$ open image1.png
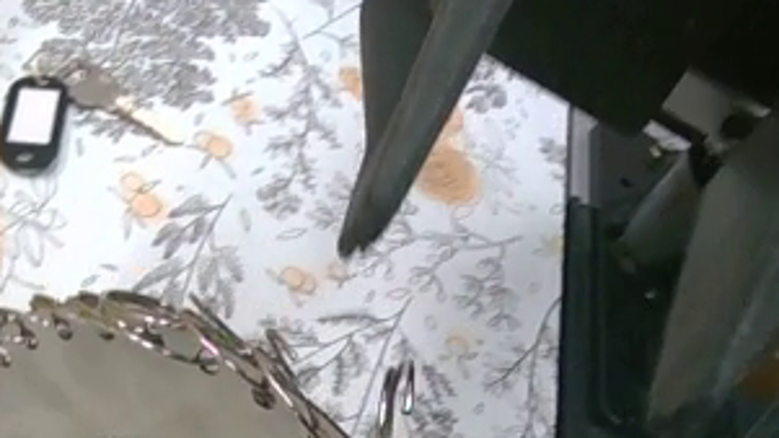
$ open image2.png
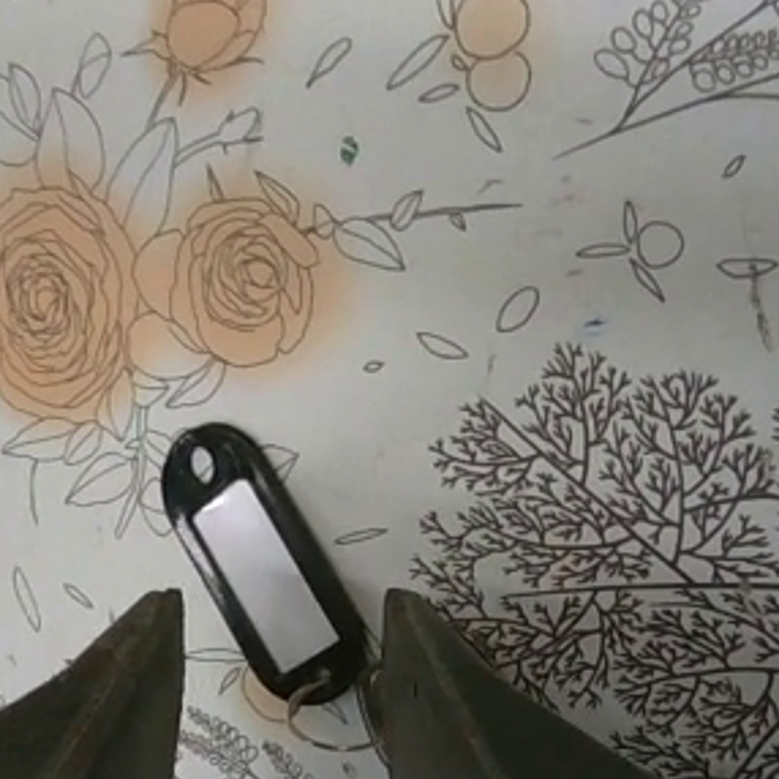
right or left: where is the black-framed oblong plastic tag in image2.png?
left
